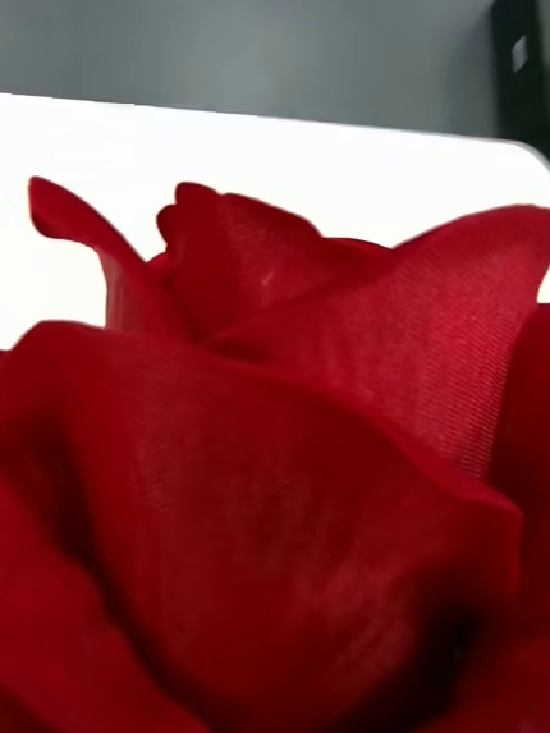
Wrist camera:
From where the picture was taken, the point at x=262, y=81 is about 1.298 m away.
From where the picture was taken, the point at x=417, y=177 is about 0.388 m away.
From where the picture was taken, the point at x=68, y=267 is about 0.287 m away.
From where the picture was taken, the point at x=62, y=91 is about 1.110 m away.
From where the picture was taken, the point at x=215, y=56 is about 1.261 m away.
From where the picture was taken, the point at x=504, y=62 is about 1.505 m away.
